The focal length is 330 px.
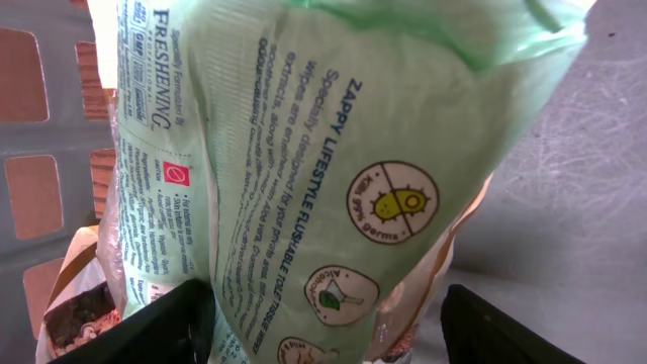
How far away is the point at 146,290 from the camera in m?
0.08

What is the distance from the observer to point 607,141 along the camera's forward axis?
0.09 meters

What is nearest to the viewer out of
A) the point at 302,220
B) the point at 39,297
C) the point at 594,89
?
the point at 302,220

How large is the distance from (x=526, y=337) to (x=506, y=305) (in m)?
0.05

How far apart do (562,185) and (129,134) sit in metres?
0.11

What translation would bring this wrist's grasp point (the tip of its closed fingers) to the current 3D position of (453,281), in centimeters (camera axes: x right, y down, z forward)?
(4.4, -0.1, 1.4)

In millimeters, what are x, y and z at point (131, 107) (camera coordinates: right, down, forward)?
(-41, -16, 69)

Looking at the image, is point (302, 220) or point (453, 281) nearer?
point (302, 220)

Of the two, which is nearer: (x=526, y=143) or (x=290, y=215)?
(x=290, y=215)

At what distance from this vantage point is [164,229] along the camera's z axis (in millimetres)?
76

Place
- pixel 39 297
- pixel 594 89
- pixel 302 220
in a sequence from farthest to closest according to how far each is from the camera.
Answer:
1. pixel 39 297
2. pixel 594 89
3. pixel 302 220

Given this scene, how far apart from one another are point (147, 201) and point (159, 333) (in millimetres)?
29

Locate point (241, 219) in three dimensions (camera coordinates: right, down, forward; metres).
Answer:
(-0.017, 0.008, 0.067)

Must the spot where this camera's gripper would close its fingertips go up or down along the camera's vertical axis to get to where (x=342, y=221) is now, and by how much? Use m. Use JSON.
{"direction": "up", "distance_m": 0.026}

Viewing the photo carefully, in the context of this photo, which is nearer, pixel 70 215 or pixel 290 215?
pixel 290 215

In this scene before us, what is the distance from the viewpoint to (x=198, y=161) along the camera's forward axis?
6.9cm

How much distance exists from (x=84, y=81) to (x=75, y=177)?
3.3cm

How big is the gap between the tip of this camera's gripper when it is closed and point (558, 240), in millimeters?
72

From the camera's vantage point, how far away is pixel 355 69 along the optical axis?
0.175 ft

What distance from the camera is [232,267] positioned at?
7.0 cm

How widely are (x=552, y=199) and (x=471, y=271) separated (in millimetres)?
32

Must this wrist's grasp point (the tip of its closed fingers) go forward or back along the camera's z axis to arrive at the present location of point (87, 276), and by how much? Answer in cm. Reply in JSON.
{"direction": "forward", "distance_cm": 1.7}

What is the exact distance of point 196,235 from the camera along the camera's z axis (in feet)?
0.25

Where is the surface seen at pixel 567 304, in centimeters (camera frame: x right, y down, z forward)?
(7.4, 3.7, 9.9)

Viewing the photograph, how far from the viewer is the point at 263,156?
62 millimetres

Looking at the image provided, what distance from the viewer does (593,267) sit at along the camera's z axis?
94 mm
